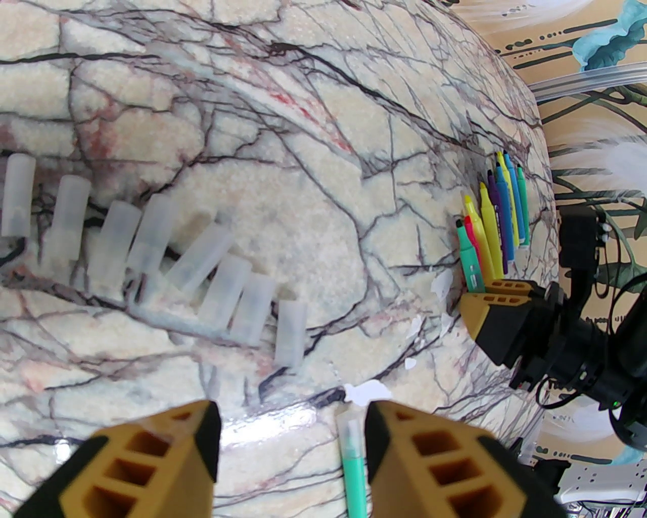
Query: If you convert top-origin pixel y to y-up coordinates using y' = height - y, which has the larger y', the capped pen seen at (352,455) or the pen caps seen at (150,235)?
Result: the pen caps
Query: If you swept your eyes down from the top edge of the picture, which of the capped pen seen at (352,455) or the pen caps seen at (150,235) would you come to first?
Result: the pen caps
Query: After mirroring the image horizontally, which of the two has the larger x coordinate, the pen caps seen at (150,235) or the capped pen seen at (352,455)?
Result: the pen caps
Query: Would the claim 'the capped pen seen at (352,455) sits to the left of the pen caps seen at (150,235) from the camera's view' be accurate?
Result: no
